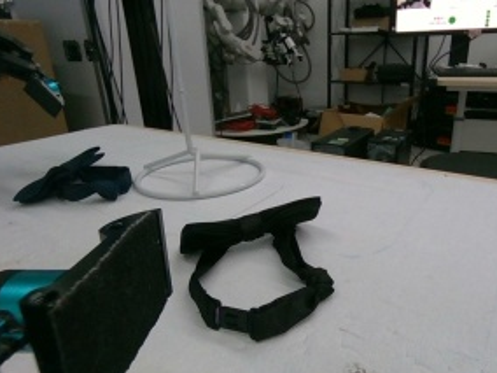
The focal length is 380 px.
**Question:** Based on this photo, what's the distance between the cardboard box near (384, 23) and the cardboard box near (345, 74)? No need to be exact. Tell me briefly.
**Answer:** 0.47 m

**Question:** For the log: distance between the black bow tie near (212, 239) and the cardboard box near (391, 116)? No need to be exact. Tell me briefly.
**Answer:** approx 2.46 m

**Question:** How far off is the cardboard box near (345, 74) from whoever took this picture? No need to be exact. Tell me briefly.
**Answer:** 3.11 m from the camera.

